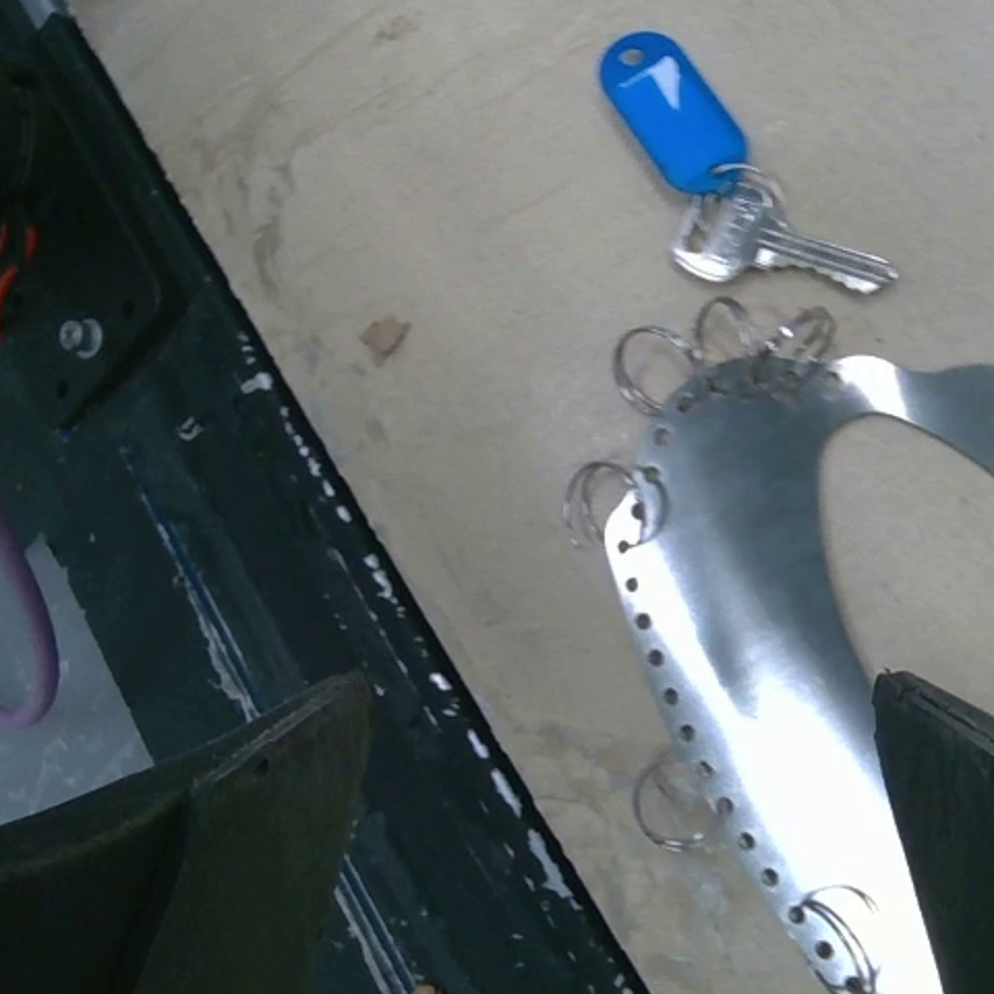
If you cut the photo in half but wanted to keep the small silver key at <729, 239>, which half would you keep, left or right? right
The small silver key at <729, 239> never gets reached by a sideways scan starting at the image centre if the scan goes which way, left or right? left
